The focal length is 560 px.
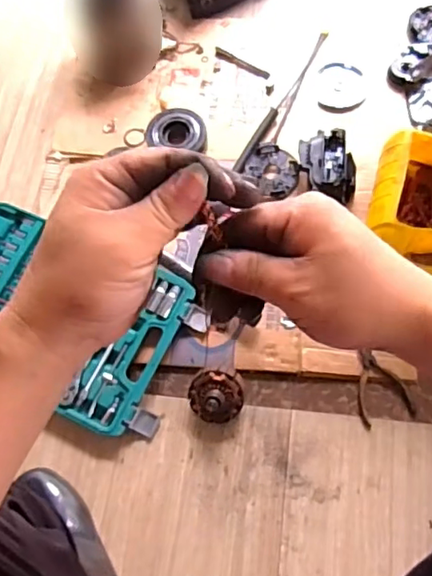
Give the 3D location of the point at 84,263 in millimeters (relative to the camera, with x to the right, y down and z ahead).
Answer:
(-62, -12, 269)

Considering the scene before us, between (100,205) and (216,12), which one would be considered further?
(216,12)

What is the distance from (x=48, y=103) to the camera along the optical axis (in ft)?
3.576

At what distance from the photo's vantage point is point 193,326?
0.855 metres

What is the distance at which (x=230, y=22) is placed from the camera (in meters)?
1.125

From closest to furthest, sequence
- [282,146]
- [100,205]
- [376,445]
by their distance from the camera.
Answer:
[100,205] → [376,445] → [282,146]

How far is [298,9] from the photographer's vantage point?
3.671 ft

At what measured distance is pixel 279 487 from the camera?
2.583 ft

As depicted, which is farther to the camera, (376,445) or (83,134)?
(83,134)

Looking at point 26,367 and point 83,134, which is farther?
point 83,134

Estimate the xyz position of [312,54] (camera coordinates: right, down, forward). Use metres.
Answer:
(0.185, -0.450, 1.059)

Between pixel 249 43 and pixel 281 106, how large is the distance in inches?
7.04

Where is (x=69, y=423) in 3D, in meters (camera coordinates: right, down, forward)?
(-0.212, 0.196, 0.840)

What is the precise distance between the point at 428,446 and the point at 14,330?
0.682 m

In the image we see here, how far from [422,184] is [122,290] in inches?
29.38

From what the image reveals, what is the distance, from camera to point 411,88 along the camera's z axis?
1005mm

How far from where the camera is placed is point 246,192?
0.954 feet

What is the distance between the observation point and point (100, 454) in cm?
82.1

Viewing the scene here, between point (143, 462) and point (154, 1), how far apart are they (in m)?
0.812

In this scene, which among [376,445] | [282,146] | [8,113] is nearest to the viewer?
[376,445]

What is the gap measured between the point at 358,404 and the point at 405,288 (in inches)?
22.69

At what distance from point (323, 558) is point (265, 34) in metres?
0.929

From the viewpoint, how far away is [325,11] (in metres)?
1.110
